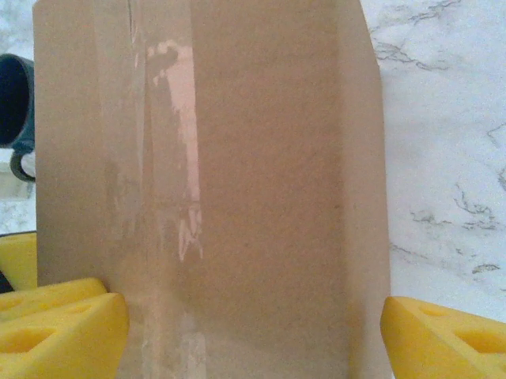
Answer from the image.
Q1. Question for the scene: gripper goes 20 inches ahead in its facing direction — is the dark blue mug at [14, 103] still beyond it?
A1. No.

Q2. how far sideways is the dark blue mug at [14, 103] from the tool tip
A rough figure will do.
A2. 0.26 metres to the left, roughly.

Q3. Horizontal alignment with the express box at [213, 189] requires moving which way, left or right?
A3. Left, judging by the image.

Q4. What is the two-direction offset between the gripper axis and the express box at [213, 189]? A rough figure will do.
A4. Shift 0.01 metres to the left and 0.03 metres up.

